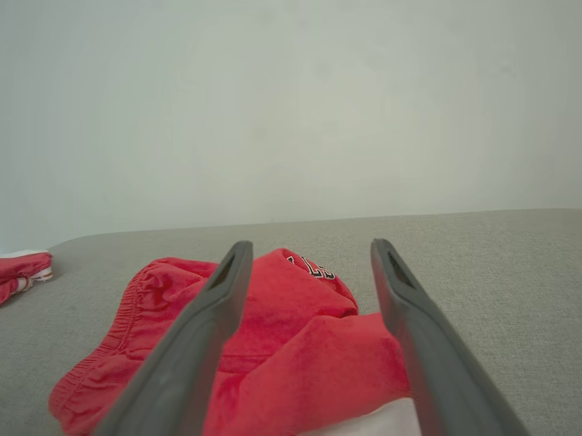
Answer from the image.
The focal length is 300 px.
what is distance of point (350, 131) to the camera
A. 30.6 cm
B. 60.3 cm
B
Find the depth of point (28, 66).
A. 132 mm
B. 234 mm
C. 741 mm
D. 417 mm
C
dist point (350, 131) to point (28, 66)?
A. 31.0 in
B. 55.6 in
A
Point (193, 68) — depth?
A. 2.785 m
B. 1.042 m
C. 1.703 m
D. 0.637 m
D
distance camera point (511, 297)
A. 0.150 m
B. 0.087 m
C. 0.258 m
C
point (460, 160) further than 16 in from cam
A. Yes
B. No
A
